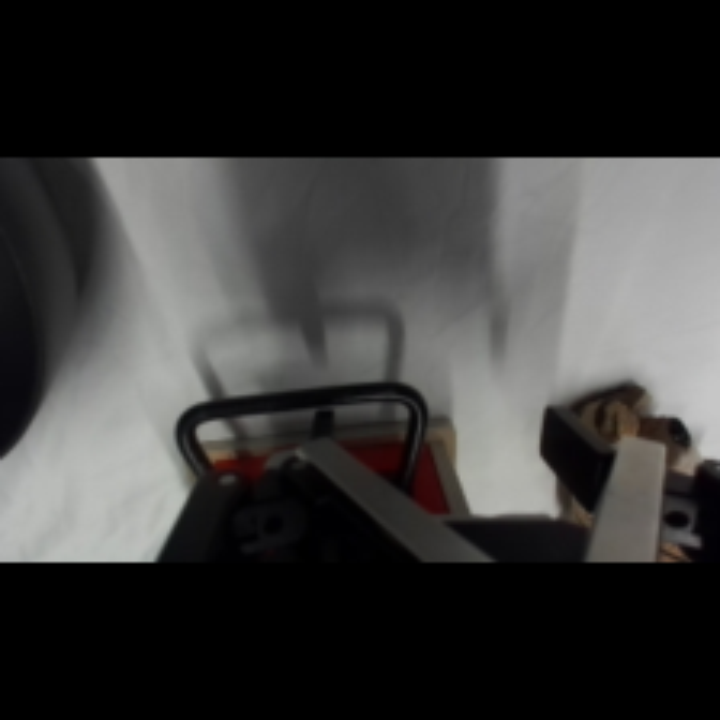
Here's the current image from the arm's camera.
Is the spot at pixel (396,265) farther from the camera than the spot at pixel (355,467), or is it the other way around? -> The spot at pixel (396,265).
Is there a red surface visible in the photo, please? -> Yes, there is.
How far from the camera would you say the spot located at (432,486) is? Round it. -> 19 centimetres.
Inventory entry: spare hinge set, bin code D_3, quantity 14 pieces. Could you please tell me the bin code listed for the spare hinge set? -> The bin code listed for the spare hinge set is D_3.
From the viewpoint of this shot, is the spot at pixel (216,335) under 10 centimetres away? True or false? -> False.
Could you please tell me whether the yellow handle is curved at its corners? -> The handle is black, with curved corners.
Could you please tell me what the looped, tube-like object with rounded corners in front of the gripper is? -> It looks like a handle.
